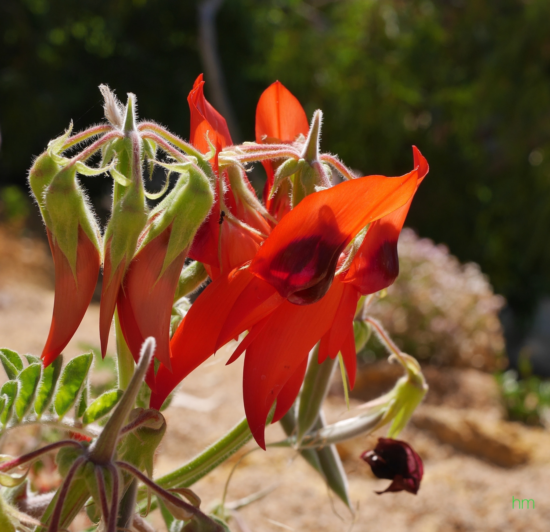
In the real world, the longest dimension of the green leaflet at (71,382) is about 0.7in.
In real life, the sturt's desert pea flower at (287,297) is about 3.1in long.
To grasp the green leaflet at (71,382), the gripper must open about 0.2in.
